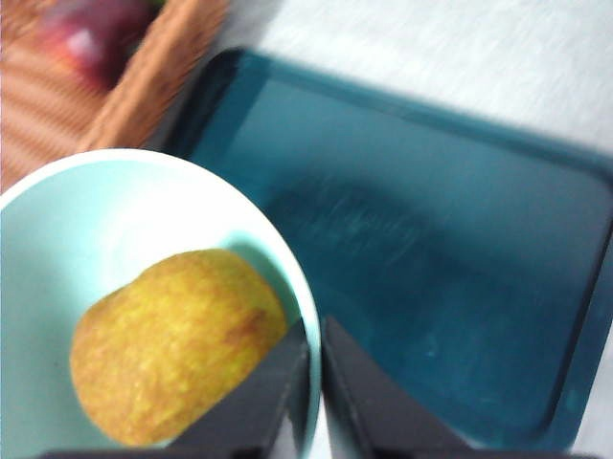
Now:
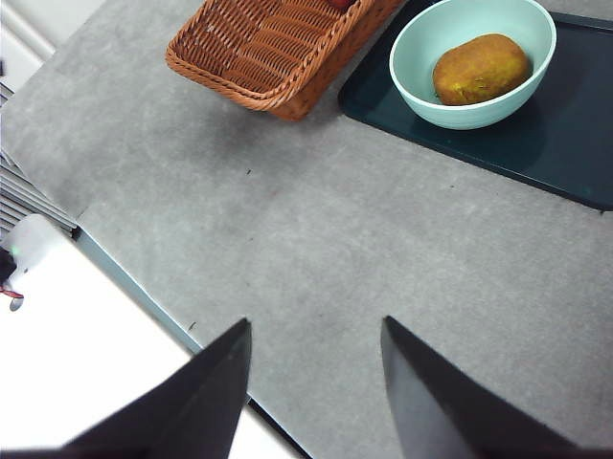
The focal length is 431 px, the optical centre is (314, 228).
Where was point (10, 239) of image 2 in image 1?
out of view
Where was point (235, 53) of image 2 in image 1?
out of view
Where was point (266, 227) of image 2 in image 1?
out of view
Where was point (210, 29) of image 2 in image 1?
out of view
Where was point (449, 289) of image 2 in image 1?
out of view
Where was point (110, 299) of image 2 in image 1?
out of view
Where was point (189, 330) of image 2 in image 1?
out of view
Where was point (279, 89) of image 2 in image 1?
out of view
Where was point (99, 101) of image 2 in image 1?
out of view
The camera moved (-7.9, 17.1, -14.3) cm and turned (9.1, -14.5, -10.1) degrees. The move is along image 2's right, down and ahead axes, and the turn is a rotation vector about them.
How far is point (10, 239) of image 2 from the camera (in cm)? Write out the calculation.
Match in image 1: out of view, so can't triangulate
Depth ≈ 51.4 cm
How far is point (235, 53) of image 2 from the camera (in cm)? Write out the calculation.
Match in image 1: out of view, so can't triangulate
Depth ≈ 50.5 cm
